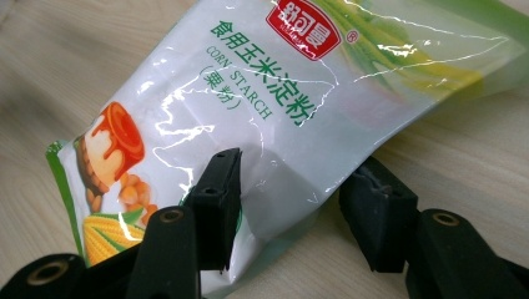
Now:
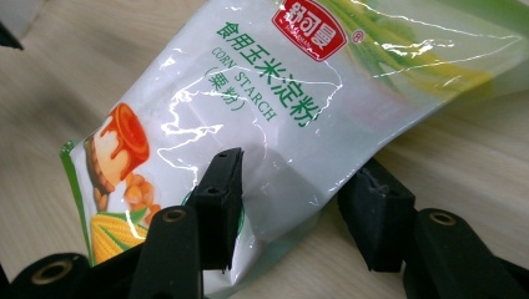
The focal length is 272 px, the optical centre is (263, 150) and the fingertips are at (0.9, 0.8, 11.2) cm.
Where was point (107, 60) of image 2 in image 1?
[81, 62]
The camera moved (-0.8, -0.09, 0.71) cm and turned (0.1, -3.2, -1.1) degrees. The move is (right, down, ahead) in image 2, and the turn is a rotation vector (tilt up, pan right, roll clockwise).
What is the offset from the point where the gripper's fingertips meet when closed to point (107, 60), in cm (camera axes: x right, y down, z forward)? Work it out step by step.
In image 1: (81, 62)
Lens distortion: small
With the camera's turn undone = (81, 62) rotated by (-0.1, 3.2, 1.1) degrees = (104, 62)
Disparity in x = 104 − 107 = -3 px, too small to triangulate
Estimated depth ≈ 21.9 cm
Right of the camera = (x − centre x) × depth ÷ focal length = (107 − 263) × 21.9 ÷ 272 = -12.6 cm
Down from the camera = (y − centre y) × depth ÷ focal length = (60 − 150) × 21.9 ÷ 272 = -7.2 cm
Offset = (right, down, depth) − fingertips = (-12.6, -7.2, 21.9) − (0.9, 0.8, 11.2) = (-13.5, -8.0, 10.7) cm
Would the fingertips close on that exact spot? no
